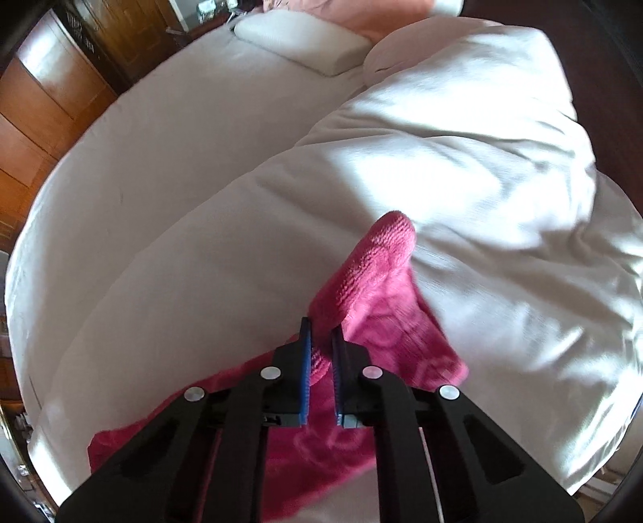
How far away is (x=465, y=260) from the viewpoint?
18.2 cm

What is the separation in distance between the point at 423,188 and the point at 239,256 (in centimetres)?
17.0

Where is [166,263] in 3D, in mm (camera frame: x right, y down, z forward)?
(-150, 1, 208)

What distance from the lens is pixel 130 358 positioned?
19.3 centimetres

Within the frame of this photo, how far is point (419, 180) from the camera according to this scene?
195mm

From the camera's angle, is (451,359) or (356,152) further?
(356,152)

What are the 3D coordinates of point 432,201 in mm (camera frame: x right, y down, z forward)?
(98, -53, 194)

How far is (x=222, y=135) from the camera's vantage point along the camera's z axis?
44.3cm

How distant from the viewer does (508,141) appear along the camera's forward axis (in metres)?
0.17

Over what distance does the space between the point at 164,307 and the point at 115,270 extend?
346 mm

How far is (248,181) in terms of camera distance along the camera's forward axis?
0.21m

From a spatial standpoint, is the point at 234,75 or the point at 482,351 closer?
the point at 482,351

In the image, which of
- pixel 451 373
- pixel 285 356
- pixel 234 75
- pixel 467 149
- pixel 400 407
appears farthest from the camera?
pixel 234 75

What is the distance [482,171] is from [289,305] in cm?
21.5

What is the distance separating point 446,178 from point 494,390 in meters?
0.19

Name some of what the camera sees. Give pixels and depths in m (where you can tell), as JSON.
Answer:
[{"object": "white pillow", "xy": [305, 39]}, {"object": "pants", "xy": [373, 281]}, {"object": "rumpled white duvet", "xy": [502, 169], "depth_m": 0.179}]

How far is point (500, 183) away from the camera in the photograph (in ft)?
0.60

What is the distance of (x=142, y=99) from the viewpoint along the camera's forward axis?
21.47 inches
